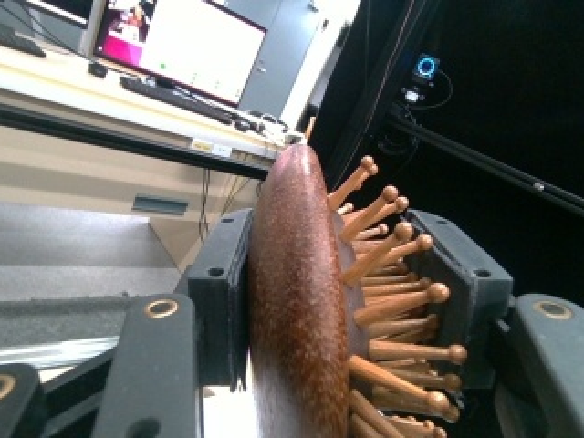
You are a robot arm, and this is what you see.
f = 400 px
Q1. I want to know how far the hairbrush at pixel (303,302) is from the spot at (336,30).
A1. About 198.5 inches.

Q2. the depth at the hairbrush at pixel (303,302)?
A2. About 2.7 inches.

Q3. Does the camera see the spot at (161,161) from a shorter distance than the spot at (300,298)? True or false?
A3. False.

Q4. What's the straight distance from the spot at (504,376) over to the spot at (161,161)?
A4. About 57.8 inches.

Q5. Distance from camera to the spot at (336,30): does it exceed 300 inches? True or false?
A5. False.

